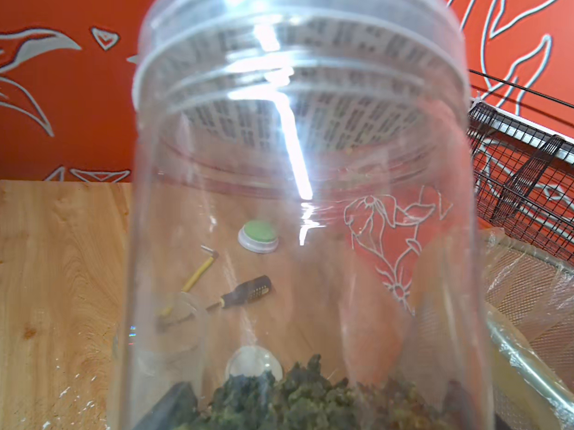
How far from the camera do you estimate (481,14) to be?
52.6 centimetres

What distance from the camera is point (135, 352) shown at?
0.106 metres

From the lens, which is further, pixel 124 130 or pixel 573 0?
pixel 124 130

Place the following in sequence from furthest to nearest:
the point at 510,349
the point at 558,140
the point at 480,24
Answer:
the point at 480,24 → the point at 558,140 → the point at 510,349

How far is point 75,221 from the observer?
22.84 inches

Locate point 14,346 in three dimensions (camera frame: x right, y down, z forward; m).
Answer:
(-0.304, 0.139, 0.382)

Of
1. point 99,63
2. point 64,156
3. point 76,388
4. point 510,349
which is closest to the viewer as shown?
point 510,349

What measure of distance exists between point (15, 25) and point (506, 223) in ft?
2.882

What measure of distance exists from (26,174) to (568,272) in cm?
91.5

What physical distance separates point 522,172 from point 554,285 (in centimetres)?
23.2

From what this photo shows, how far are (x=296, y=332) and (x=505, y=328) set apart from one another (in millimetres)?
164

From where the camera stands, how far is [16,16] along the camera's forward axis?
557 millimetres

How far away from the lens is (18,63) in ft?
1.926

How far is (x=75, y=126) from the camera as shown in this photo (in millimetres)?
674

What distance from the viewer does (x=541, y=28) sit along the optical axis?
45.4 cm

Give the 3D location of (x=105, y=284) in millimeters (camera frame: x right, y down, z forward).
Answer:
(-265, 96, 487)

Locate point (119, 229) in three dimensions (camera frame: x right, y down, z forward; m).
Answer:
(-0.298, 0.026, 0.597)

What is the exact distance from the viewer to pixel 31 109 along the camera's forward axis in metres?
0.627

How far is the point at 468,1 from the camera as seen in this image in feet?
1.784

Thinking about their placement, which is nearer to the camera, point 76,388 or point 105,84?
point 76,388

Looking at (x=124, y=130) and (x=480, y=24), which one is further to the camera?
(x=124, y=130)

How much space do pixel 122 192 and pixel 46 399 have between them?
426mm

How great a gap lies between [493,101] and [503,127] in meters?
0.059
